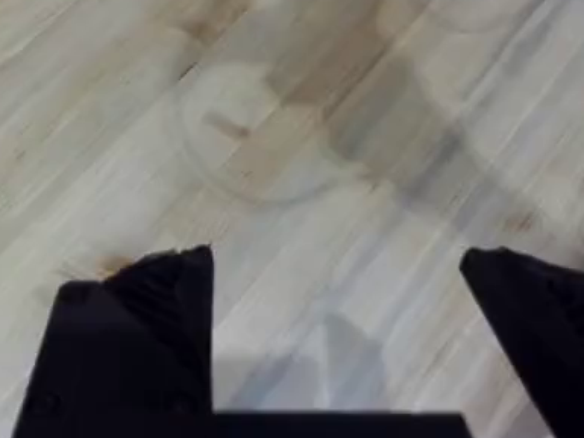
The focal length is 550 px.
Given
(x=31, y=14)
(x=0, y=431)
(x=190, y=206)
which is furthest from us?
(x=31, y=14)

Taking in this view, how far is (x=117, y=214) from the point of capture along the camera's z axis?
477 millimetres

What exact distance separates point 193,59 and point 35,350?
308 mm

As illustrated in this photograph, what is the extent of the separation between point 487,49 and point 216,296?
0.374m

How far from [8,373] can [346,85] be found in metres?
0.404

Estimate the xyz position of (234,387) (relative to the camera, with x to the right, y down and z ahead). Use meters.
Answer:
(-0.048, 0.138, 0.450)

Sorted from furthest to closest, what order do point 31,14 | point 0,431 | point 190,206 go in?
1. point 31,14
2. point 190,206
3. point 0,431

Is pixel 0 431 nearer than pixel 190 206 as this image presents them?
Yes

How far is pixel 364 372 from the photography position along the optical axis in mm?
473

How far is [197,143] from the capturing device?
51.0 cm

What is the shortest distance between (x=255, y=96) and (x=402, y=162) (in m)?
0.153

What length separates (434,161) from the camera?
54.5cm

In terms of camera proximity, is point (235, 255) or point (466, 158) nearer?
point (235, 255)

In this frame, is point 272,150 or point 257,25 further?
point 257,25

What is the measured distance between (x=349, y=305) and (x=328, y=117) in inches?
7.11

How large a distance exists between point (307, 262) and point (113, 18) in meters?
0.310

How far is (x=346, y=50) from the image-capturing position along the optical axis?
0.567 metres

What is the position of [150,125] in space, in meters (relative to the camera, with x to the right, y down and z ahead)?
(-0.133, -0.089, 0.508)

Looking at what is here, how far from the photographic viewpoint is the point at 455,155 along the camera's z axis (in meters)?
0.550

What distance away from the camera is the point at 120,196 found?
48.2 centimetres

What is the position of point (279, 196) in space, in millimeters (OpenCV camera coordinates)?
(-12, -21, 508)

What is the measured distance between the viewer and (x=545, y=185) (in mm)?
556

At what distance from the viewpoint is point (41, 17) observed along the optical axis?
52.4 centimetres
